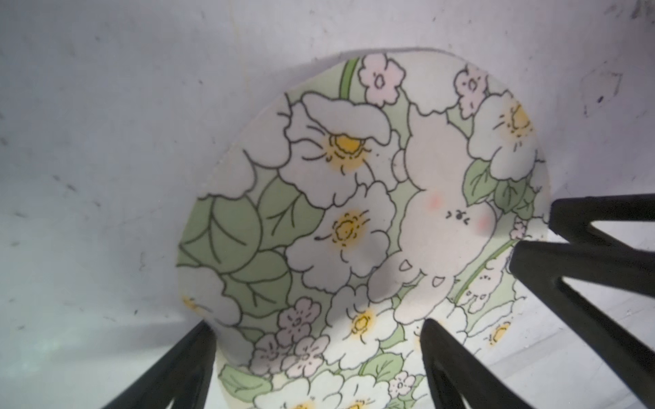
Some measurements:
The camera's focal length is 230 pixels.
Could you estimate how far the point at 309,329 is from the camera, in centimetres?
around 9.8 centimetres

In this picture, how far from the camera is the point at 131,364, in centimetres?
around 9.1 centimetres

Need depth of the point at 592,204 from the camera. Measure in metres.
around 0.107 metres

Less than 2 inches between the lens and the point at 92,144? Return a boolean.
false

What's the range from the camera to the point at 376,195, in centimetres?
around 8.9 centimetres

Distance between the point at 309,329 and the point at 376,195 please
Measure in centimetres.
around 5.9 centimetres

